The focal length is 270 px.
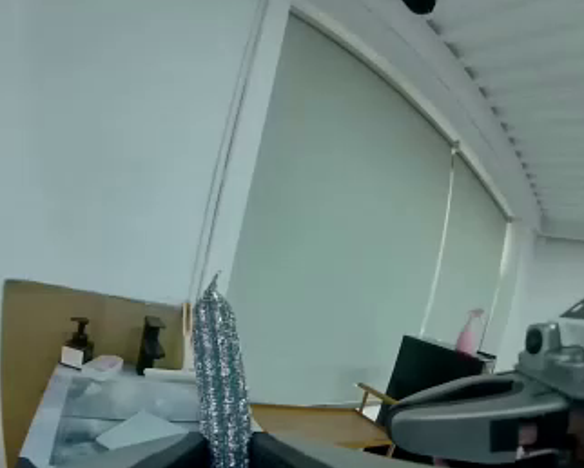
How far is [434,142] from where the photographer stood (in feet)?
6.620

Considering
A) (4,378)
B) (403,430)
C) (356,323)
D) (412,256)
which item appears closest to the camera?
(403,430)

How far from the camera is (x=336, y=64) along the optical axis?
4.822 feet

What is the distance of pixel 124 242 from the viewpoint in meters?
0.726

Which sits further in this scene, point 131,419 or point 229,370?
point 131,419

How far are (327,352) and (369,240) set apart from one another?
653 millimetres

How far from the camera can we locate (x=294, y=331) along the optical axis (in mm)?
1265

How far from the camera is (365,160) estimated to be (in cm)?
155.3

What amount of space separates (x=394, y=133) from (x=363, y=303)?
104.2 centimetres

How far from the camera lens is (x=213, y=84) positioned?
926 mm

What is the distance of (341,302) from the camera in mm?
1443

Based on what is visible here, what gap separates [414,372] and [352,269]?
59.9 cm

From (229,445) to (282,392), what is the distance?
1344mm

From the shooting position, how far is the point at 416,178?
1847 millimetres

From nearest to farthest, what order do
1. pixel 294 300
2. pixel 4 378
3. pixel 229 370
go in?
1. pixel 229 370
2. pixel 4 378
3. pixel 294 300

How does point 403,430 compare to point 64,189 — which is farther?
point 64,189

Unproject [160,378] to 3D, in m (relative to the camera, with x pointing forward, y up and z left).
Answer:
(0.626, -0.397, 0.357)

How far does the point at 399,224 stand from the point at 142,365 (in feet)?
5.260

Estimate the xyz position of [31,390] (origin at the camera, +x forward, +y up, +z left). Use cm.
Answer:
(48.6, -44.0, 76.5)

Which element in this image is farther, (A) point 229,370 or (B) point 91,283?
(B) point 91,283

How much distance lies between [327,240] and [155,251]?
0.842 meters

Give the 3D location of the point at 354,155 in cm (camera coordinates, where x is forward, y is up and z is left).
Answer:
(150.3, 41.6, -33.2)

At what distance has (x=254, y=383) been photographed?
1.138m
